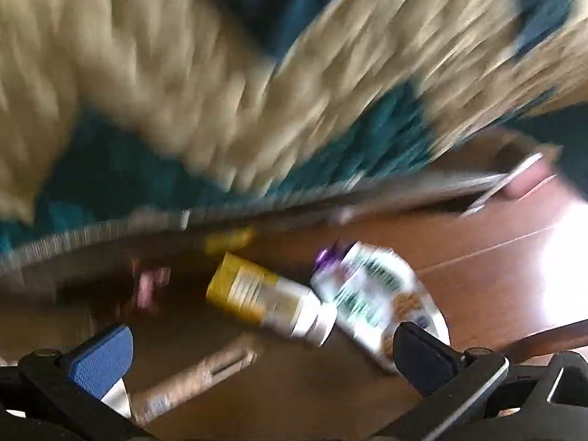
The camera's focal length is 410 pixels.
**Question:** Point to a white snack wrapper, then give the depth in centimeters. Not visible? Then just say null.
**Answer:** (371, 295), 43.5 cm

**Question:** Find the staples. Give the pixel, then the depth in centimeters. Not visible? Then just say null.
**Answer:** null

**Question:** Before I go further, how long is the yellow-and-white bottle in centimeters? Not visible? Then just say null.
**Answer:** 13.5 cm.

